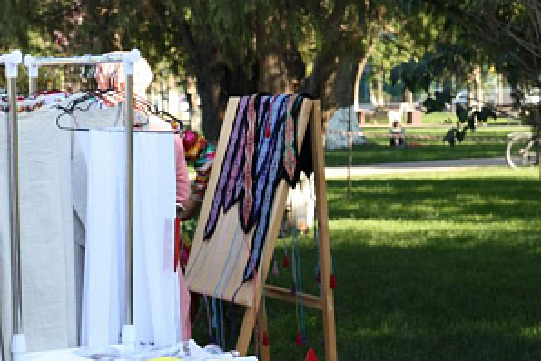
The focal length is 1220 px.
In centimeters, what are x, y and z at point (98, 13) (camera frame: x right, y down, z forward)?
(-169, -164, 1213)

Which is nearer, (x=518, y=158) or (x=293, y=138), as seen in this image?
(x=293, y=138)

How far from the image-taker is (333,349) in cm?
581

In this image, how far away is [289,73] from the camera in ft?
41.7

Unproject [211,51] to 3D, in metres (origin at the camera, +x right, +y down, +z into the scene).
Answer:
(-0.61, -1.32, 12.67)

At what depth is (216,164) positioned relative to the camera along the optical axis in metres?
5.96

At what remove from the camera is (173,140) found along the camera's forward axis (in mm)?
4753

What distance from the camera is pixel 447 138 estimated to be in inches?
267

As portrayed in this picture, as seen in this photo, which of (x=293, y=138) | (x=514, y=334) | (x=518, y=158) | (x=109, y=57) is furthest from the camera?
(x=518, y=158)

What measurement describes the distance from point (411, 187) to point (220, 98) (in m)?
8.74

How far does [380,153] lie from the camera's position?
109 feet

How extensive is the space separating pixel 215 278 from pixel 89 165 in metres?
1.38

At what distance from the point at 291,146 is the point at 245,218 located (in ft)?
1.48

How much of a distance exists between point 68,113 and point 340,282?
6906mm

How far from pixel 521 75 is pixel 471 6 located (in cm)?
59

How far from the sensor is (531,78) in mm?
6502

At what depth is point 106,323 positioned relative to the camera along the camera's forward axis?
15.1ft

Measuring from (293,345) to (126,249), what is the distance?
4.09m

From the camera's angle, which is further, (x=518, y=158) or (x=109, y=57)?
(x=518, y=158)

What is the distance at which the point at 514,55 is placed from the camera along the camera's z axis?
246 inches

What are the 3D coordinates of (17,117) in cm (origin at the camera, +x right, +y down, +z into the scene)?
(-90, -22, 435)

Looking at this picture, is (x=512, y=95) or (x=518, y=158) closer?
(x=512, y=95)

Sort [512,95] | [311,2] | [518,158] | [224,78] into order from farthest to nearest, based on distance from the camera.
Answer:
1. [518,158]
2. [224,78]
3. [311,2]
4. [512,95]
